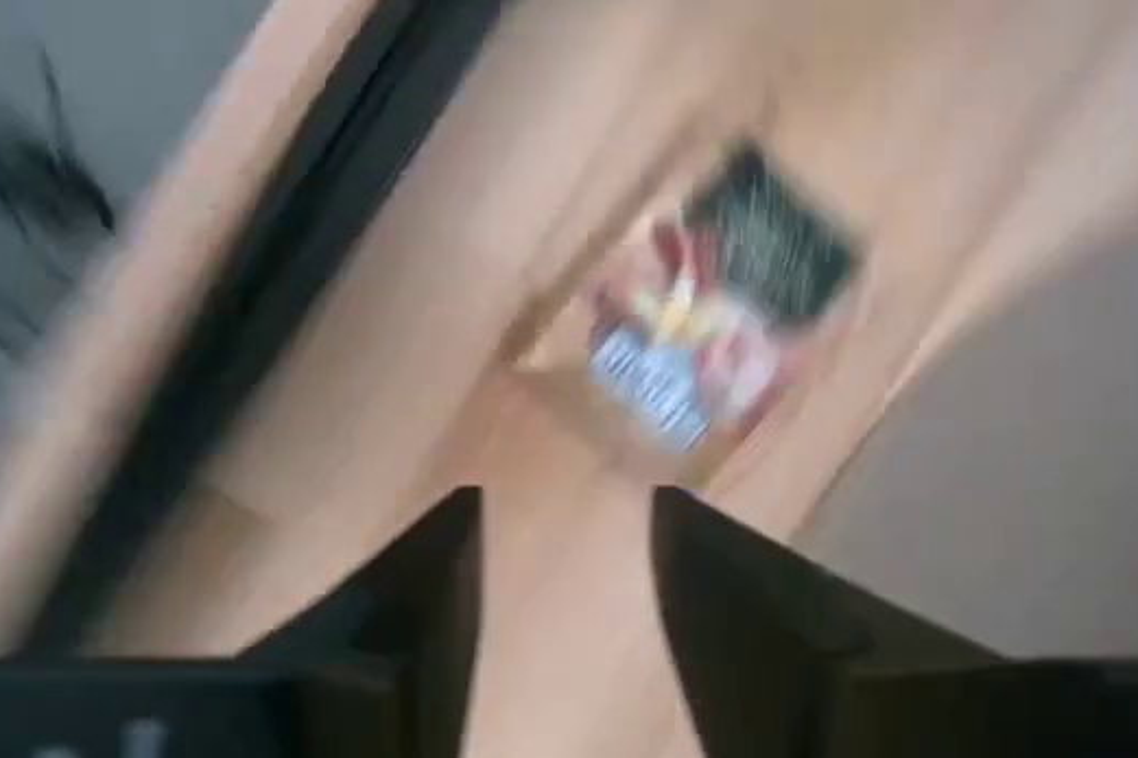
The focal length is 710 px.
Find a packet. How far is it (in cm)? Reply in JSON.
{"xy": [671, 348], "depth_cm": 16.6}
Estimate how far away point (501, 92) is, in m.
0.153
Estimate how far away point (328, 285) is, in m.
0.150
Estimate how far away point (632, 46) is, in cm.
15.6
